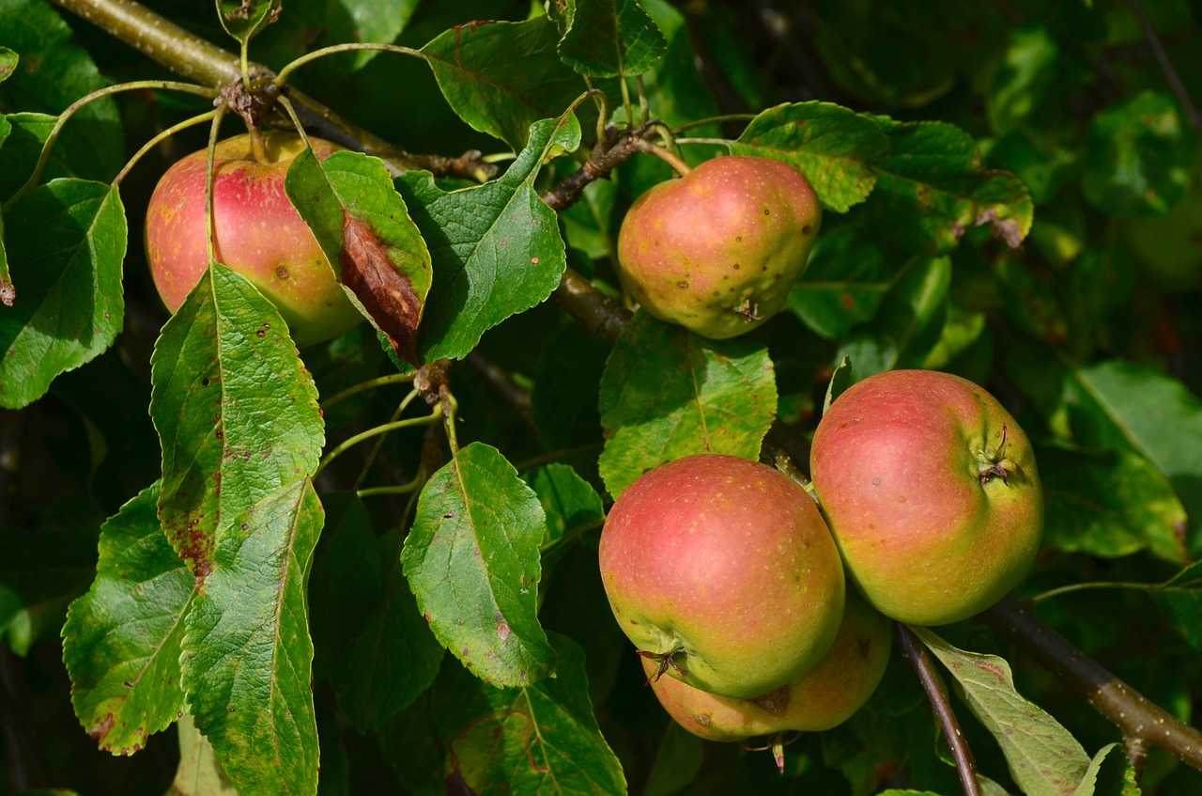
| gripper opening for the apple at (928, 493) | 6.8 cm |
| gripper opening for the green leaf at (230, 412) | 4.7 cm |
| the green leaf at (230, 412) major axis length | 8.4 cm |
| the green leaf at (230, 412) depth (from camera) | 41.4 cm |
